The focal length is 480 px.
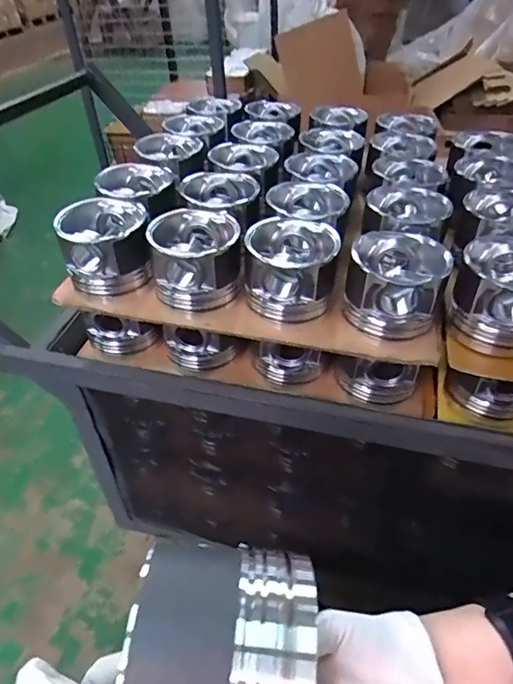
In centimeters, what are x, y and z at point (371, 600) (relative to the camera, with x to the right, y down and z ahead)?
(21.4, 47.9, 88.7)

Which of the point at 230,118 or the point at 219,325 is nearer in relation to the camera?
the point at 219,325

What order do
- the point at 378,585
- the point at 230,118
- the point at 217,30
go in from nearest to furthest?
the point at 378,585
the point at 230,118
the point at 217,30

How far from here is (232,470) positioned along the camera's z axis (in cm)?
84.2

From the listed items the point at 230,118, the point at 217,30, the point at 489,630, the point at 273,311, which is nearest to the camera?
the point at 489,630

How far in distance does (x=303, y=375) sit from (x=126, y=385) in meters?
0.240

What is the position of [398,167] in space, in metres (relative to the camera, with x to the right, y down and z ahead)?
(0.233, -0.286, 0.786)

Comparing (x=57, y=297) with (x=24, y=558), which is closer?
(x=57, y=297)

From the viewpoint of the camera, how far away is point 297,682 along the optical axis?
0.846 ft

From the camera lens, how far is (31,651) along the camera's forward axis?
1.042 metres

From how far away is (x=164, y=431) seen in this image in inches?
33.04

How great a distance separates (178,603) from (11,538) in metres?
1.159

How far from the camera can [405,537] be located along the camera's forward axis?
796 mm

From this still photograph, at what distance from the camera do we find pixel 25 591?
1114 millimetres

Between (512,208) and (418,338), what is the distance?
0.859ft

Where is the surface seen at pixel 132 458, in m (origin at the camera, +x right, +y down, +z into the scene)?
(-0.229, 0.214, 0.883)

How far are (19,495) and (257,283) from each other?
112.8 cm

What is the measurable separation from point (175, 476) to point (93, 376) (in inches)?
12.54

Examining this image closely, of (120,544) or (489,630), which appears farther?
(120,544)

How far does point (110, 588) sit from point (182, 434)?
55.8cm

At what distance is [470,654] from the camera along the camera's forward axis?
0.326 meters

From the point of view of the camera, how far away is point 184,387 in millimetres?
619

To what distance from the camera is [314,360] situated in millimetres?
639
